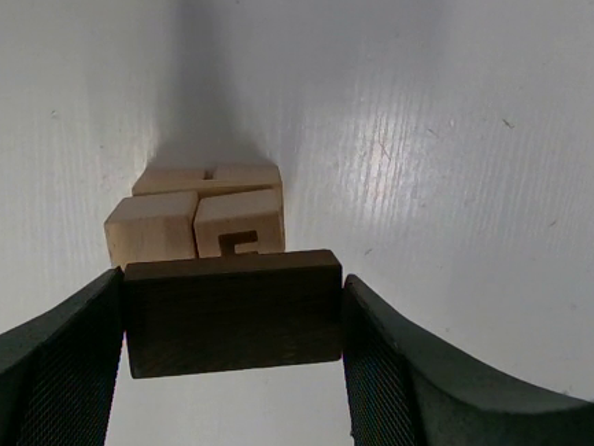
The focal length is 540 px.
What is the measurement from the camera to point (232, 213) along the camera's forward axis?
0.187m

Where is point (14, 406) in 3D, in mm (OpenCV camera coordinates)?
(-42, 27, 76)

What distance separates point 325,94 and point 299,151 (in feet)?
0.095

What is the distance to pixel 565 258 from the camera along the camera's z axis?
0.936ft

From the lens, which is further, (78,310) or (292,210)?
(292,210)

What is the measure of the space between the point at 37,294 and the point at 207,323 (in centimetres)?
16.4

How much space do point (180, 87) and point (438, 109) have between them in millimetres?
119

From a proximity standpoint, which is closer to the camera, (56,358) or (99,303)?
(56,358)

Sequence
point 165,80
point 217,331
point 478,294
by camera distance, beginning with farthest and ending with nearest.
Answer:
point 478,294 > point 165,80 > point 217,331

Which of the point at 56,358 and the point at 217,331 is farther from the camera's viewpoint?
the point at 217,331

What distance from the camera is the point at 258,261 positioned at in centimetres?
14.7

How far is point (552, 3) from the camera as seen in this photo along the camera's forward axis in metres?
0.242

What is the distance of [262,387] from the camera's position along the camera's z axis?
295mm

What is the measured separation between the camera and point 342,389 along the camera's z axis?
0.986ft

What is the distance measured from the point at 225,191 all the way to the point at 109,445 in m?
0.183

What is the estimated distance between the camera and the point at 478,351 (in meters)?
0.300

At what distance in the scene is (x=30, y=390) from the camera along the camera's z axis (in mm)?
82

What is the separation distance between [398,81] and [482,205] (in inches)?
2.96

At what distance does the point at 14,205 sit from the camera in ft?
0.815

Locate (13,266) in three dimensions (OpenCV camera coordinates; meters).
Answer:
(-0.143, 0.022, 0.259)

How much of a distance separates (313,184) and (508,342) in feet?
0.462

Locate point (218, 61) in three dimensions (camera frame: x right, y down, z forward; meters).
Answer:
(-0.035, -0.072, 0.236)

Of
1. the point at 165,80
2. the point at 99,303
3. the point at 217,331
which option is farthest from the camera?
the point at 165,80
